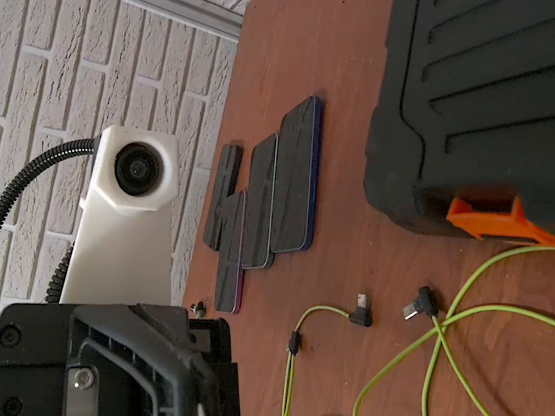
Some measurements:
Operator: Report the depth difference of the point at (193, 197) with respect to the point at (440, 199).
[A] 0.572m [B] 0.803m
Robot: A
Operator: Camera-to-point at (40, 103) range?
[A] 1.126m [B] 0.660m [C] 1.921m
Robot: B
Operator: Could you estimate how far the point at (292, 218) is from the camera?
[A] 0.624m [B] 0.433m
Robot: B
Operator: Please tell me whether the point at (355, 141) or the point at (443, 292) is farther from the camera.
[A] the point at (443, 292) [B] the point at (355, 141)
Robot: B
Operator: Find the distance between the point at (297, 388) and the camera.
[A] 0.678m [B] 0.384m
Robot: B
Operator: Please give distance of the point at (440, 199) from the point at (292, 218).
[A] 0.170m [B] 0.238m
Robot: B
